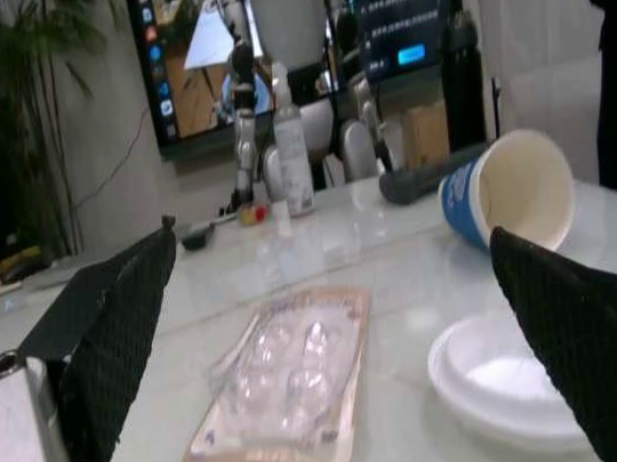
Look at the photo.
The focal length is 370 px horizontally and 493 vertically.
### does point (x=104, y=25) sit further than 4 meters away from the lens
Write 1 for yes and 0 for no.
0

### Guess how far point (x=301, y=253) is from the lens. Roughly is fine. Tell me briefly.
Depth: 0.5 meters.

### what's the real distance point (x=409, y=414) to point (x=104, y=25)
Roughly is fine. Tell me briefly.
About 2.8 meters, straight-line.

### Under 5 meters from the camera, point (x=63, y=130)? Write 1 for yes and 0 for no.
1

